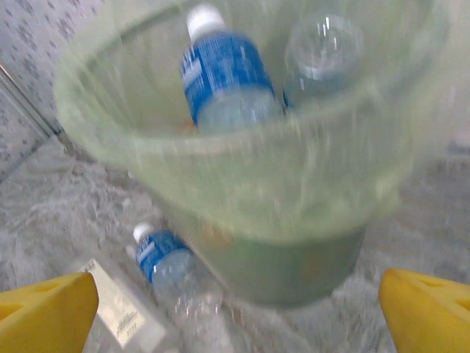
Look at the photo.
If a scanner moves across this frame left to right, which of the white label seen at (118, 312) or the blue label seen at (224, 60) gets scanned earlier?
Answer:
the white label
Assuming they are the same real size, which would fill less of this camera's frame, the blue-labelled bottle seen at (229, 91) or the white label seen at (118, 312)?
Answer:
the white label
If this photo were mirrored by mistake, on which side of the white label seen at (118, 312) would the blue label seen at (224, 60) appear, left or right?
Answer:
left
Suppose the blue label seen at (224, 60) were placed in the white label seen at (118, 312)'s spot. Would it appear larger in the camera image than it does now?
Answer:
no
If you cropped rows off the bottom of the photo one at a time, which of the white label seen at (118, 312) or the blue label seen at (224, 60) would disappear first?
Answer:
the white label
